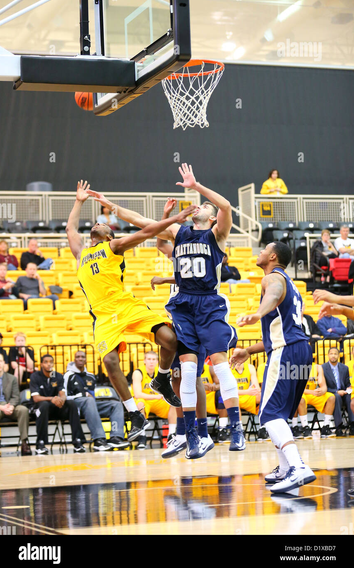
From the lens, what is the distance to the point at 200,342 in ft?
20.7

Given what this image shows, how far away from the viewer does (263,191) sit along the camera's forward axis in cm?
1999

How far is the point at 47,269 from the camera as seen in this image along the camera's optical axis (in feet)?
50.4

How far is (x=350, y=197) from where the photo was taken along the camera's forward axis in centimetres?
2031

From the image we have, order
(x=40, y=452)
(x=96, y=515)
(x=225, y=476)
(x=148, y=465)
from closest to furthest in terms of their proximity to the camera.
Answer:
(x=96, y=515)
(x=225, y=476)
(x=148, y=465)
(x=40, y=452)

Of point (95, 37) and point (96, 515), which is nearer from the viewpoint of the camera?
point (96, 515)

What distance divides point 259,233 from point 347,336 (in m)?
6.68

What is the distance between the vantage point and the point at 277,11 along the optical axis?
20.8 metres

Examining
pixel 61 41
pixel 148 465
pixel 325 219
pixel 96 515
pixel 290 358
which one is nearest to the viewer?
pixel 96 515

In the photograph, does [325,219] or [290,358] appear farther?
[325,219]

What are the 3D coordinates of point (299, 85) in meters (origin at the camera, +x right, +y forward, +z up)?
(4.16, 22.86, 6.77)

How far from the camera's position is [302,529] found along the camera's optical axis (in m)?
3.63

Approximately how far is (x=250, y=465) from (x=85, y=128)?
52.2ft

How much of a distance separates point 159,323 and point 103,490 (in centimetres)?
165

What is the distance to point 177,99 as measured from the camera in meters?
11.9

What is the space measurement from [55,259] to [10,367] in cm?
549

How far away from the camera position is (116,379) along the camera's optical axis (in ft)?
21.7

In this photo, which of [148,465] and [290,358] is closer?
[290,358]

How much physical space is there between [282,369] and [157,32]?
3014 mm

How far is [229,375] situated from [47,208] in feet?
42.8

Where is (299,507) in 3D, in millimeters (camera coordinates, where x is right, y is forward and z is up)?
(798, 4370, -1455)

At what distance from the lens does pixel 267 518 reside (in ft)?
13.1

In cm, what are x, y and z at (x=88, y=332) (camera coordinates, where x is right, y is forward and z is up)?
(-164, 1252, -90)
